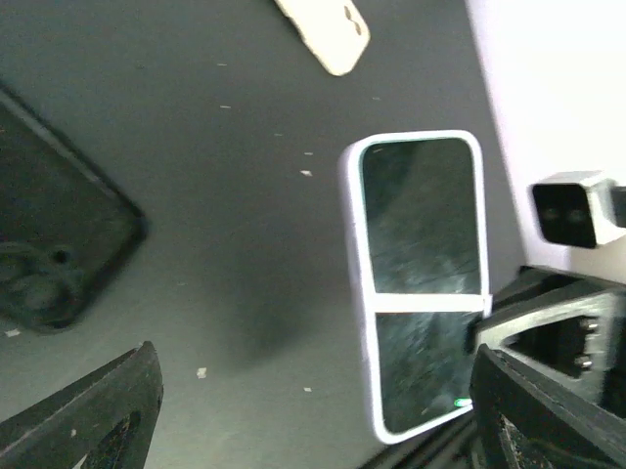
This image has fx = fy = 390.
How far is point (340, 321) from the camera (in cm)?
30.0
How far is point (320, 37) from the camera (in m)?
0.336
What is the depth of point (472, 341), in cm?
20.2
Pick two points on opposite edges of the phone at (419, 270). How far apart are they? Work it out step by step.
True span ≈ 14.8 cm
Endpoints: (408, 132), (432, 427)
Span in pixels = √((432 − 408)² + (427 − 132)²) = 296 px
